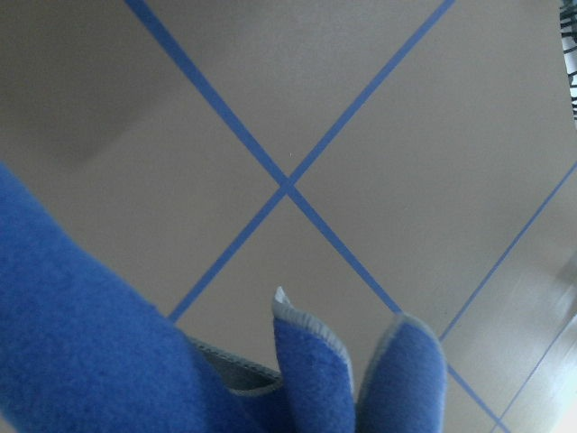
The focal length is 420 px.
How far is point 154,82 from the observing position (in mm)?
292

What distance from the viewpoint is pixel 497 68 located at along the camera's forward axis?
486 millimetres

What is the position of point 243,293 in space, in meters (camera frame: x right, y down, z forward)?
(-0.043, 0.071, 0.397)

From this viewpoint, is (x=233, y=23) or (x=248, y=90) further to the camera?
(x=248, y=90)

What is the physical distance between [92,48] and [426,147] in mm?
346

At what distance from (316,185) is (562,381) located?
99.4 cm

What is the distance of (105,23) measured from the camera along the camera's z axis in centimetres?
26.5

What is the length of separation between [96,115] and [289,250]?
0.209 meters

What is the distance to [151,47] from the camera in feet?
0.929

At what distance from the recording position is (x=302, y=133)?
0.373 metres

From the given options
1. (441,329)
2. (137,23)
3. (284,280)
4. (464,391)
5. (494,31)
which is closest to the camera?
(137,23)

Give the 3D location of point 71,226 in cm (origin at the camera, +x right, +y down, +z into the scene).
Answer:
(-15.3, 0.6, 29.4)

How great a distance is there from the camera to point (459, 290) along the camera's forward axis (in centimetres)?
61.0

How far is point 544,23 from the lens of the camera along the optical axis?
0.506m

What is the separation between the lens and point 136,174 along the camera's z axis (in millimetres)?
307

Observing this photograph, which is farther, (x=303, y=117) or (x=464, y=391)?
(x=464, y=391)

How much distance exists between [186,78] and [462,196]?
38.4 centimetres

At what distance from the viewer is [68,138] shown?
0.904 feet

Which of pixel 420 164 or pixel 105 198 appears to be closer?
pixel 105 198

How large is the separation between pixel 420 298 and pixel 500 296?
0.709ft

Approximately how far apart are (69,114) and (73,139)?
1.6 centimetres

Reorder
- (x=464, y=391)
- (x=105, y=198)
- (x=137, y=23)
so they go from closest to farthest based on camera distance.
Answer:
(x=137, y=23), (x=105, y=198), (x=464, y=391)

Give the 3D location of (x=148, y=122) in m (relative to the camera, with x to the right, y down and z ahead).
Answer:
(-0.100, -0.069, 0.299)
